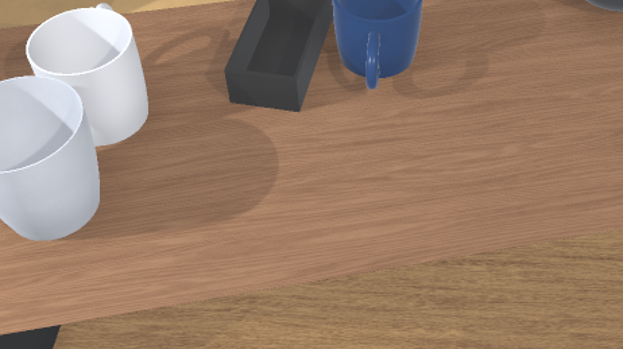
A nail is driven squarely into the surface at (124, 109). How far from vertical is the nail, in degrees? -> 87 degrees
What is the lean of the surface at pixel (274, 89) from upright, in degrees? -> 0 degrees
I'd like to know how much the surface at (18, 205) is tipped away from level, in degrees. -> 84 degrees
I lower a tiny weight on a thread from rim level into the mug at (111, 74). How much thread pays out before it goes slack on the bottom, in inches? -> 3.1in
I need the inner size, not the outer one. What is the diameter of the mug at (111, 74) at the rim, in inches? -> 3.1in
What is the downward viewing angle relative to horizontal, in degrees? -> 51 degrees
